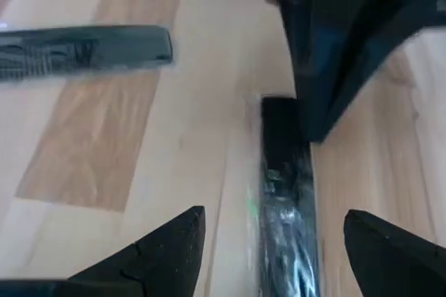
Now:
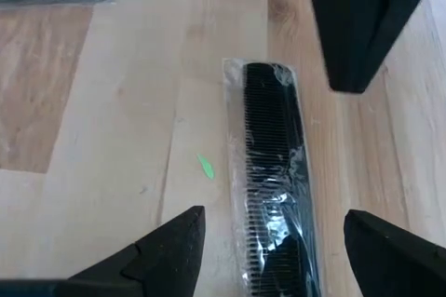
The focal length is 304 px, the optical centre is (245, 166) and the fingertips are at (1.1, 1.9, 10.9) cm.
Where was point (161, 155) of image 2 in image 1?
[214, 198]
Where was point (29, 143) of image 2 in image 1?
[111, 187]
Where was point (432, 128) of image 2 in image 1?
out of view
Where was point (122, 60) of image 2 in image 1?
[183, 116]
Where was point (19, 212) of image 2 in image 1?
[103, 244]
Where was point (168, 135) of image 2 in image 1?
[219, 181]
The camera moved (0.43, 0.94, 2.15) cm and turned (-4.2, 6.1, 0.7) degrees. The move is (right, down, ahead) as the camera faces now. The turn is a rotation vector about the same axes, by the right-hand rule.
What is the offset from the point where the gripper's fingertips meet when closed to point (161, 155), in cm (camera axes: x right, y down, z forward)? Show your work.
In image 1: (214, 198)
Lens distortion: small
With the camera's turn undone = (214, 198) rotated by (4.2, -6.1, -0.7) degrees = (181, 177)
Disparity in y = 177 − 155 = 22 px
Pixels from centre = 177 − 166 = 11 px
Depth = (focal length × move down − pixels from centre × move ahead) / disparity = (304 × 0.94 − 11 × 2.15) / 22 = (285.76 − 23.65) / 22 = 262.11 / 22 = 11.9 cm
Right of the camera = (x − centre x) × depth / focal length = (161 − 245) × 11.9 / 304 = -3.3 cm
Down from the camera = (y − centre y) × depth / focal length = (155 − 166) × 11.9 / 304 = -0.4 cm
From the fingertips = (right, down, depth) − fingertips = (-3.3, -0.4, 11.9) − (1.1, 1.9, 10.9) = (-4.4, -2.3, 1.0) cm
Between the fingers? no
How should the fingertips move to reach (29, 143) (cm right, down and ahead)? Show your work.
In image 1: (111, 187)
Lens distortion: small
With the camera's turn undone = (111, 187) rotated by (4.2, -6.1, -0.7) degrees = (71, 167)
Disparity in x = 71 − 29 = 42 px
Pixels from centre = 71 − 245 = -174 px
Depth = (focal length × move right − pixels from centre × move ahead) / disparity = (304 × 0.43 − (-174) × 2.15) / 42 = (130.72 − (-374.1)) / 42 = 504.82 / 42 = 12.0 cm
Right of the camera ≈ -8.7 cm
Down from the camera ≈ -0.9 cm
From the fingertips = (right, down, depth) − fingertips = (-8.7, -0.9, 12.0) − (1.1, 1.9, 10.9) = (-9.8, -2.8, 1.1) cm
Between the fingers? no
